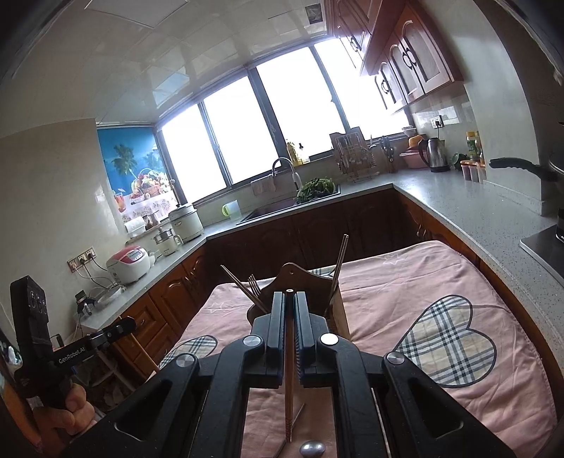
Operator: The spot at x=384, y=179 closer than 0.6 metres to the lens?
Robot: Nope.
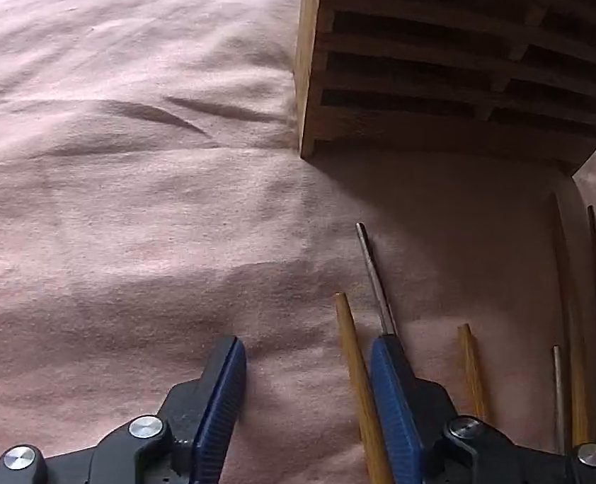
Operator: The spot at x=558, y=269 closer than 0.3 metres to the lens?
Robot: Yep.
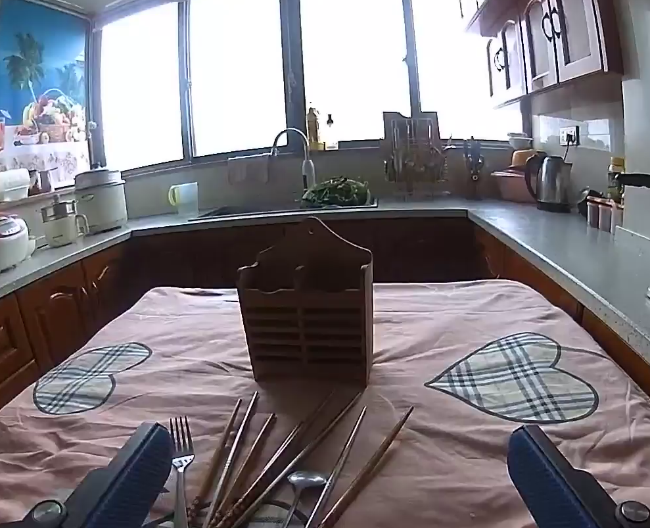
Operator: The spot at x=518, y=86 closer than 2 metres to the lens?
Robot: Yep.
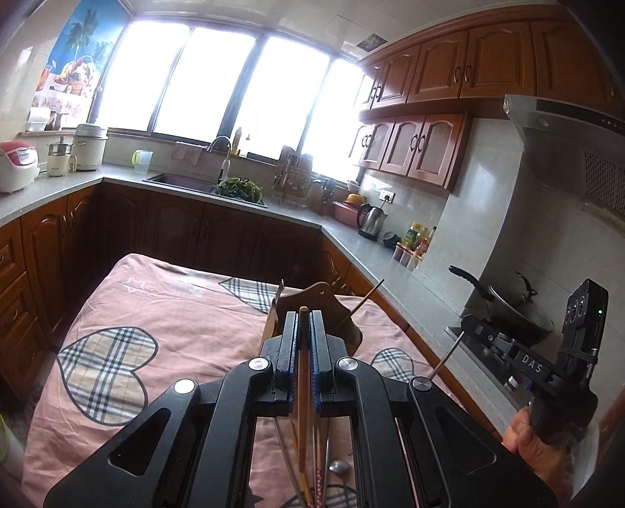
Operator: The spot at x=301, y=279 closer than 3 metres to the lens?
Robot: Yep.
